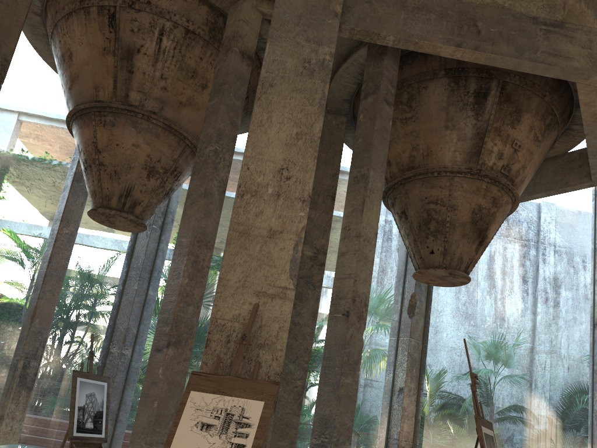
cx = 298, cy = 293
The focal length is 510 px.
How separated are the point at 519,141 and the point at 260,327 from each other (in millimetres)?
4931

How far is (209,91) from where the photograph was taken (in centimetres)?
708

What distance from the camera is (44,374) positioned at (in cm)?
3482

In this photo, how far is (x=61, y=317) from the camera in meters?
35.9

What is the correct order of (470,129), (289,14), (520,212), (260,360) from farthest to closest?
(520,212) → (470,129) → (289,14) → (260,360)

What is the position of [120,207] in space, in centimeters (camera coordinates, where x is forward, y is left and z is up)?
(697, 242, 117)

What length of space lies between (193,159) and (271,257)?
13.0 ft

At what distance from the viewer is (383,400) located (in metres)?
39.2

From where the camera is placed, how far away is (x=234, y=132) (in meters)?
6.17

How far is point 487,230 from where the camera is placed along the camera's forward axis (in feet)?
23.6

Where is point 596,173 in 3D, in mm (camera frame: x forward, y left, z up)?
(7859, -4566, 1836)

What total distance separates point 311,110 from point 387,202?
3663 mm

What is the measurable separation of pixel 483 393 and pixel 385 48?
137ft

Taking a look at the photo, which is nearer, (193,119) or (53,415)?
(193,119)

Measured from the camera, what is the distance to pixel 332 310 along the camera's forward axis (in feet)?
18.9

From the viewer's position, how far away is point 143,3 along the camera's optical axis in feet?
21.0

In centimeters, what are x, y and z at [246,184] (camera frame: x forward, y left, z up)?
(431, 43, 91)

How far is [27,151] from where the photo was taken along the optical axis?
40.2 m

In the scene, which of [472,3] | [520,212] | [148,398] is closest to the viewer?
[148,398]

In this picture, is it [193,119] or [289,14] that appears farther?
[193,119]

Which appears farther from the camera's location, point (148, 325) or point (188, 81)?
point (148, 325)

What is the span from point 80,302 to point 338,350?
114 feet

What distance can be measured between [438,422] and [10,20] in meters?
44.6
